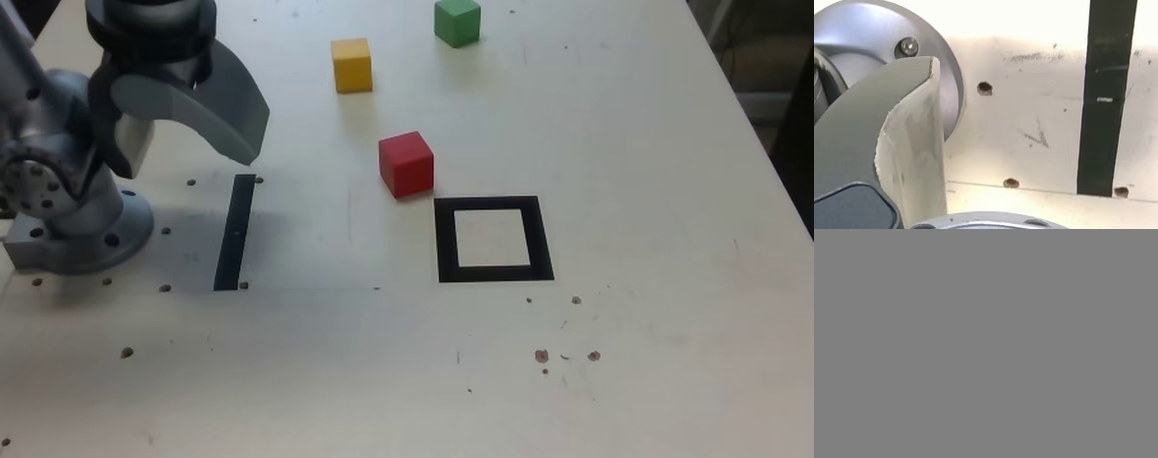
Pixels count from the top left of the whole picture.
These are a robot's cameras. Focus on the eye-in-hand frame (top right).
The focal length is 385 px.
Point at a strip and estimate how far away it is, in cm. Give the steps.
Pixel: (1112, 57)
Edge pixels: (1087, 59), (1128, 65)
Size in the image = sqrt((1128 - 1087)^2 + (65 - 59)^2) = 41 px
Physical size ≈ 2.0 cm
Distance = focal length * physical size / size in the image = 385 * 2.0 / 41 = 18.8 cm
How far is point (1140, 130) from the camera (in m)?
0.206
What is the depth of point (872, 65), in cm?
19.5
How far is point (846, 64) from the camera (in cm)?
19.5
